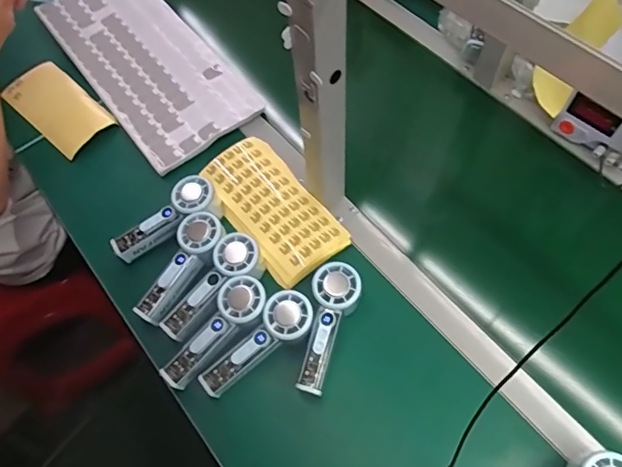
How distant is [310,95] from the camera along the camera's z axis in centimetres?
49.9

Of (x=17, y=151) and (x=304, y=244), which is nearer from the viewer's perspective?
(x=304, y=244)

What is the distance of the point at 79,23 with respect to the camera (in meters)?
0.884

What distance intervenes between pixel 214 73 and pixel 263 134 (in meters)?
0.150

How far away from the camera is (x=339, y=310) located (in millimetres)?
575

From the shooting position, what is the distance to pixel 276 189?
0.687m

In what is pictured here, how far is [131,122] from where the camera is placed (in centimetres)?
78.3

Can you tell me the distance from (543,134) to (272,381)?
0.541m

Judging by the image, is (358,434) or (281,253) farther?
(281,253)

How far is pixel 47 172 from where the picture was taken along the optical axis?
791mm

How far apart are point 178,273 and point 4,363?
3.443ft

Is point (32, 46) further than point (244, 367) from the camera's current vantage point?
Yes

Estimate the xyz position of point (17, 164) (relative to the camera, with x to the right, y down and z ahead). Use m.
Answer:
(-0.500, -0.117, 0.820)

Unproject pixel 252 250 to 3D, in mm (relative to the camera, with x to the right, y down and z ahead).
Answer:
(-74, 22, 605)

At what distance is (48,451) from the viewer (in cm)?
119.0

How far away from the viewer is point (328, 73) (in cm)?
46.7

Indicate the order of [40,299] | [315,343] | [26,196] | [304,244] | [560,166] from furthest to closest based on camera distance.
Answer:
[40,299] → [26,196] → [560,166] → [304,244] → [315,343]

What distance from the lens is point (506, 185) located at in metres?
0.814

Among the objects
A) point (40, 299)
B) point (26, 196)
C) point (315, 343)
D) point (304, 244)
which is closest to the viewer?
point (315, 343)

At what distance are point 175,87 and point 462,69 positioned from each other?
1.571ft

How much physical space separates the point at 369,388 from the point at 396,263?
0.609 feet

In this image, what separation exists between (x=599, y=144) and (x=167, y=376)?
2.166ft

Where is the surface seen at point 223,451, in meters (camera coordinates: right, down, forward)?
(-0.105, 0.264, 0.583)
